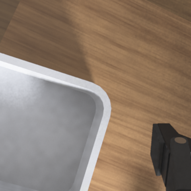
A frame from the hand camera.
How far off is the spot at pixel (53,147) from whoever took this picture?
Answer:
0.241 m
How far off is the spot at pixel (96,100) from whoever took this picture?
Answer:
0.226 m
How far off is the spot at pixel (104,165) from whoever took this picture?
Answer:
0.249 m
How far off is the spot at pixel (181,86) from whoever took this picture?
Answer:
0.261 m
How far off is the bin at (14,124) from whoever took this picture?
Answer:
0.238 m
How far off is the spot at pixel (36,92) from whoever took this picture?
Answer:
0.242 m
